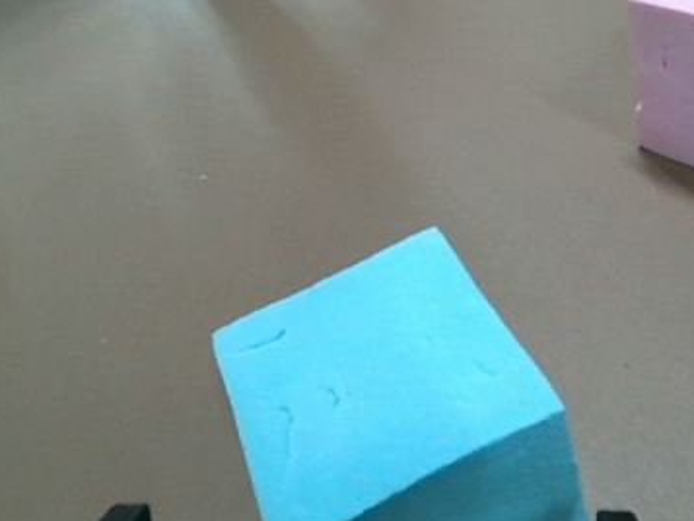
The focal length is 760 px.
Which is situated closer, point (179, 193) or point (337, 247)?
point (337, 247)

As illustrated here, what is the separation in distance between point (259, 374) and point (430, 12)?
270 millimetres

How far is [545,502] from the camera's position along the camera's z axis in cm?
15.6

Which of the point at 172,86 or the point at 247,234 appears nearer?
the point at 247,234

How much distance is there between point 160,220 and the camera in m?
0.326

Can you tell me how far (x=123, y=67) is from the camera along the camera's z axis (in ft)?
1.449

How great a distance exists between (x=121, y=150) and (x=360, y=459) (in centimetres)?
27.5

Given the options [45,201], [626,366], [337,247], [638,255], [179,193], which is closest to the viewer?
[626,366]

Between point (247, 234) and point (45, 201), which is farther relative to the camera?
point (45, 201)

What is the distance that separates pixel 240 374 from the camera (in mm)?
168

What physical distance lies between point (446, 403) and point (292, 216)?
16.6 centimetres

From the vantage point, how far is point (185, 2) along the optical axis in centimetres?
47.8

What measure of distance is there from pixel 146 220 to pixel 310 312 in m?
0.174

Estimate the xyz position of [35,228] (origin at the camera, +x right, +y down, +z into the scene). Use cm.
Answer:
(-13.8, -1.4, 35.2)

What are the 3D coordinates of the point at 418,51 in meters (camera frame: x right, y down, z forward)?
(0.035, -0.100, 0.358)

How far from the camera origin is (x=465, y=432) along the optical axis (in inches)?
5.51

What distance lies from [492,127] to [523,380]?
0.582ft

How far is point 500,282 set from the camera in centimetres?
24.4

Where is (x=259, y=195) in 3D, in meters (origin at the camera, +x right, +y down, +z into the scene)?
(-0.035, -0.027, 0.318)

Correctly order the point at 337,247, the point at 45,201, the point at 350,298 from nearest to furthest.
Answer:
1. the point at 350,298
2. the point at 337,247
3. the point at 45,201

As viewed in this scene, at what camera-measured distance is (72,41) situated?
487mm

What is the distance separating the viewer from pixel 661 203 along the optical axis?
244mm
